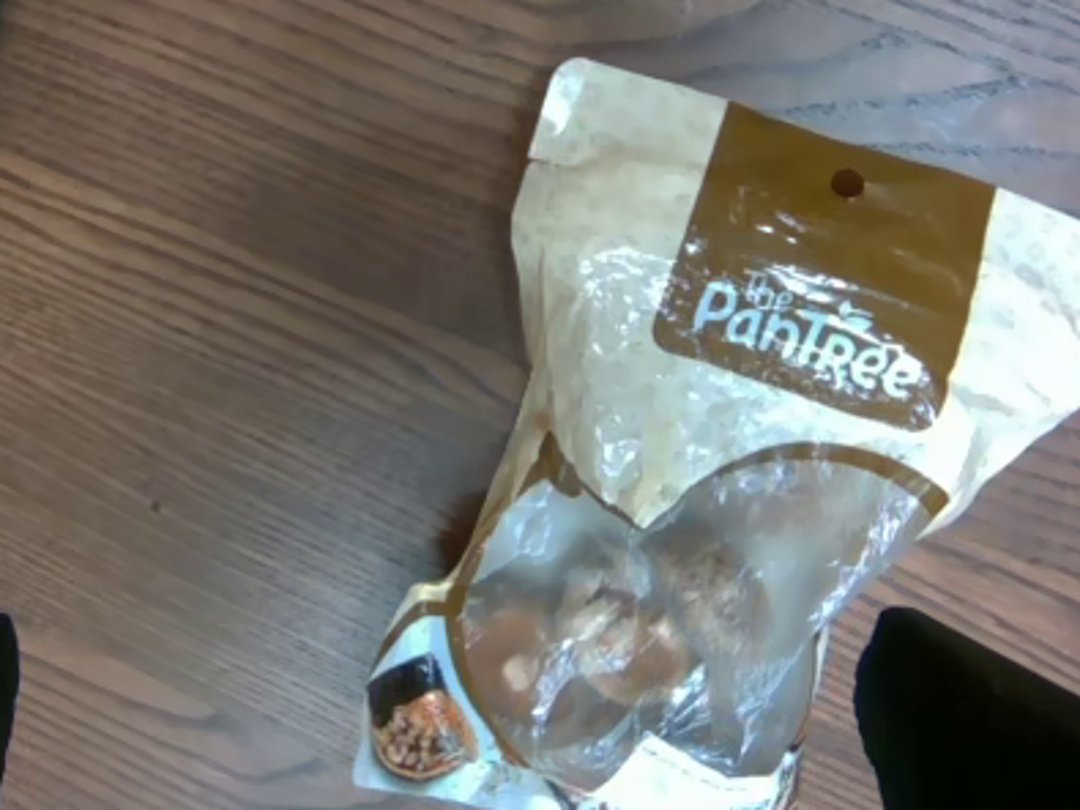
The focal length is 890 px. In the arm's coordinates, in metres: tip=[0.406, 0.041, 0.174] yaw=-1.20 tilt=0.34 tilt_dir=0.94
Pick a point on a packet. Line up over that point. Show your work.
Packet: pixel (821, 318)
Going straight down, the gripper lands at: (529, 355)
Offset right in the picture: about 0.072 m
Offset up in the picture: about 0.018 m
Picture right, in the arm's axes = (cos(yaw), sin(yaw)) = (cos(-1.20), sin(-1.20)) = (0.362, -0.932)
Picture up, in the arm's axes = (-sin(yaw), cos(yaw)) = (0.932, 0.362)
Move = offset right * picture right + offset up * picture up = 0.072 * (0.362, -0.932) + 0.018 * (0.932, 0.362) = (0.043, -0.061) m
Goal = tip + move = (0.406, 0.041) + (0.043, -0.061) = (0.449, -0.020) m
Length of the move = sqrt(0.043^2 + (-0.061)^2) = 0.075 m
Lined up already (within 0.02 m)? 0.075 >= 0.02, so no
